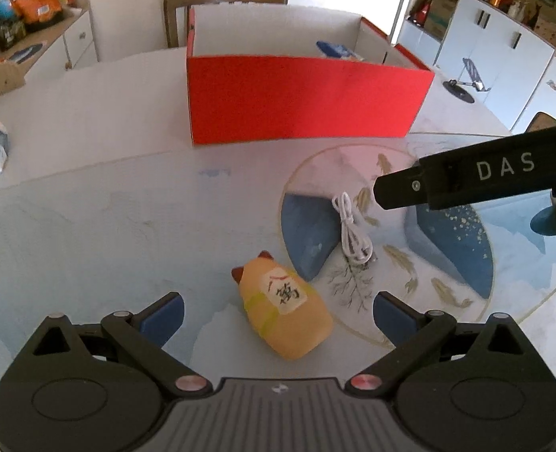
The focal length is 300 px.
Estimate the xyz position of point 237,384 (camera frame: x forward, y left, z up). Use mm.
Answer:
(60, 9, -35)

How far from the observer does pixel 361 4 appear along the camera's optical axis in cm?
92.9

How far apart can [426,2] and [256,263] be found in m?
2.845

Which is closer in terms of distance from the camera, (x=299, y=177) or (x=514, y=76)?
(x=299, y=177)

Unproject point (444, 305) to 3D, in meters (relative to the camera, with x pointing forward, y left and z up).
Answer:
(0.233, -0.148, -0.071)

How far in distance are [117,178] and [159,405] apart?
27.1 centimetres

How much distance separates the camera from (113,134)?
30.6 centimetres

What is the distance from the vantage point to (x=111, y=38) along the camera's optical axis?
0.778 meters

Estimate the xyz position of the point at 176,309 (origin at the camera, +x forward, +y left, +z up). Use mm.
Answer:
(123, 45, -37)

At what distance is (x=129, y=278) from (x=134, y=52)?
100.5cm

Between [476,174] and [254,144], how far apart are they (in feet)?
0.825

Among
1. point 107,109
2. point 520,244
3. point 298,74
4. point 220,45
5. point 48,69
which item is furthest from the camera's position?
point 48,69

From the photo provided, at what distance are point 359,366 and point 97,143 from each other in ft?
1.146

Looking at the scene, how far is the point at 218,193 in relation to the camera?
27.3 cm

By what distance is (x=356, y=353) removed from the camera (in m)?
0.203

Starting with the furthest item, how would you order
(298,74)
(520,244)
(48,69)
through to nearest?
(48,69) > (520,244) > (298,74)

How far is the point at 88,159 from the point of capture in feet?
0.917

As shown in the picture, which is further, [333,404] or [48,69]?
[48,69]

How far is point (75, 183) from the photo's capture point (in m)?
0.259

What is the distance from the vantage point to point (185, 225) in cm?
24.9

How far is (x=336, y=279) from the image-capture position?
0.237 m

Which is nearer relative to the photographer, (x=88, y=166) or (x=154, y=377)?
(x=154, y=377)

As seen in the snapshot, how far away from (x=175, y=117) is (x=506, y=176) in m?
0.341
